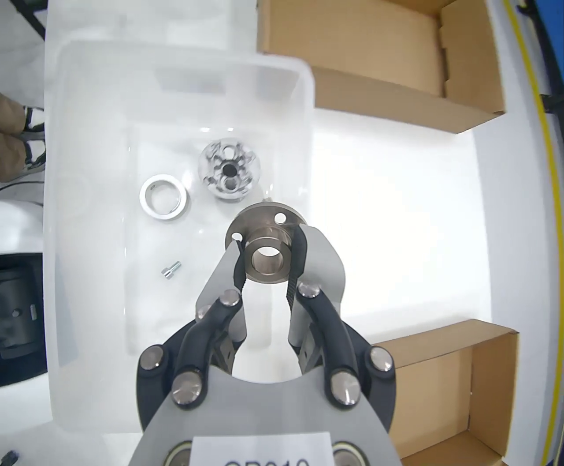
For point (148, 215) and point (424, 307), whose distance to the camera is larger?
Point (424, 307).
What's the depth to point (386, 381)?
2.4 inches.
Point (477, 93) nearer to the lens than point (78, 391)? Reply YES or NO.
NO.
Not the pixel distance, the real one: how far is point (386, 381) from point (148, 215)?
10.2 inches.
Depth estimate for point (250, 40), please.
10.5 inches.
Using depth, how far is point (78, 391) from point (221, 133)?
11.8 inches.
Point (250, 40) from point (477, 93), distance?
12.5 inches.
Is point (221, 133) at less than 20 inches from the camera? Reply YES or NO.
YES.
